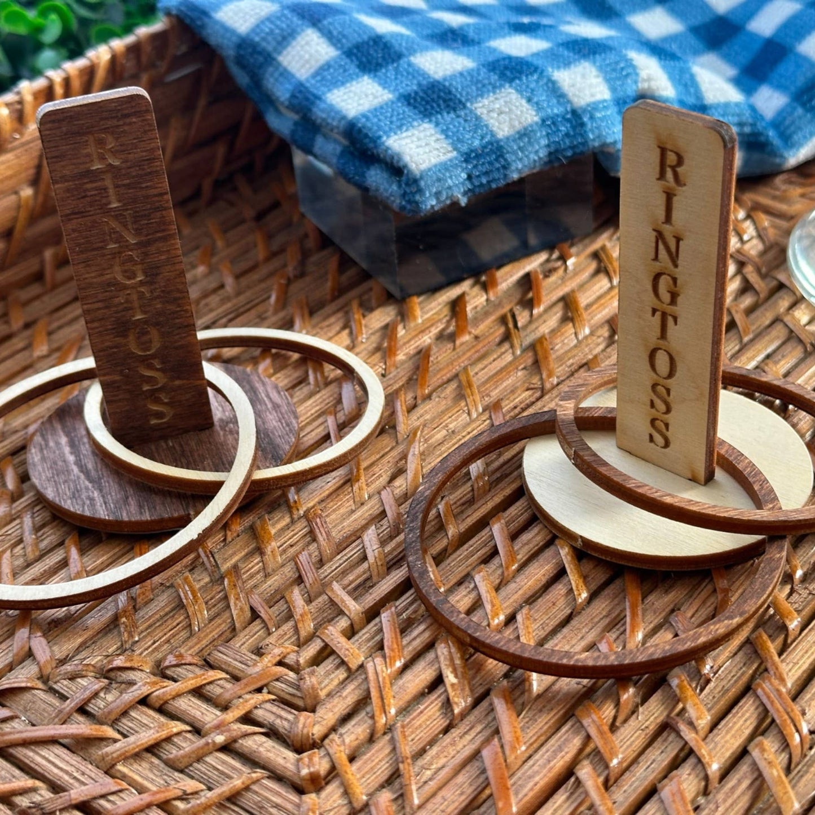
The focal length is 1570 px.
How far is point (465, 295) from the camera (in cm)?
37.9
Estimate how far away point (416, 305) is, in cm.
37.7
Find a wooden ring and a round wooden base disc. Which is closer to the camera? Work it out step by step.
Wooden ring: pixel (584, 659), depth ≈ 27.4 cm
Round wooden base disc: pixel (132, 497), depth ≈ 31.9 cm
Compare the depths: 27.4 < 31.9
Answer: wooden ring
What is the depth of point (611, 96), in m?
0.382
